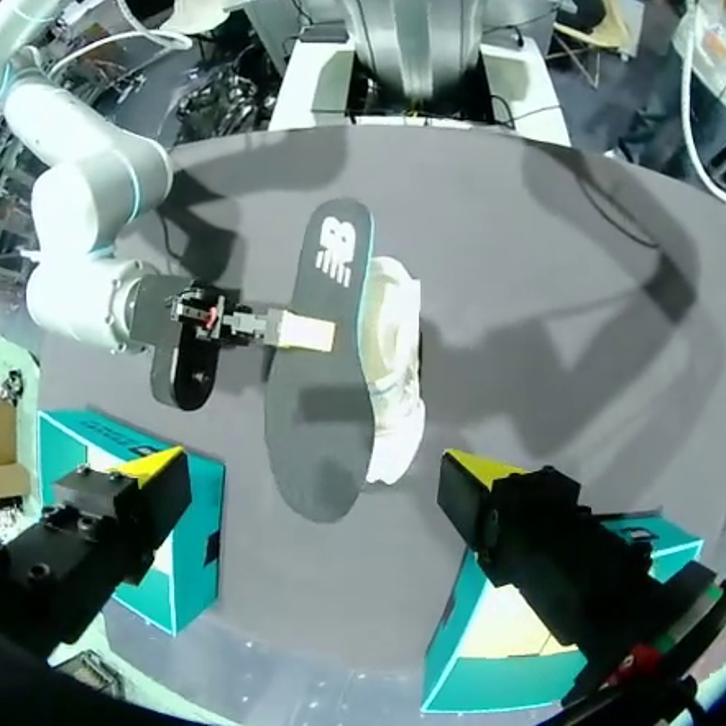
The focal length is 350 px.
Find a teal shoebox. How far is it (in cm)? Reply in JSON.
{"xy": [174, 593], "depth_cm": 36.4}
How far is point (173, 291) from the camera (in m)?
0.27
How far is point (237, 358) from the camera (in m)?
0.54
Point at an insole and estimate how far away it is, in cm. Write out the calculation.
Location: (317, 401)
Edge pixels: (273, 360), (360, 360)
Size in pixels = 360 − 273 = 87 px
Real size ≈ 7.0 cm
Distance = focal length × real size / size in pixels = 350 × 7.0 / 87 = 28.2 cm
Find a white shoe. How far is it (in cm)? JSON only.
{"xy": [391, 381], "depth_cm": 31.6}
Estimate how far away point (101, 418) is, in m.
0.58
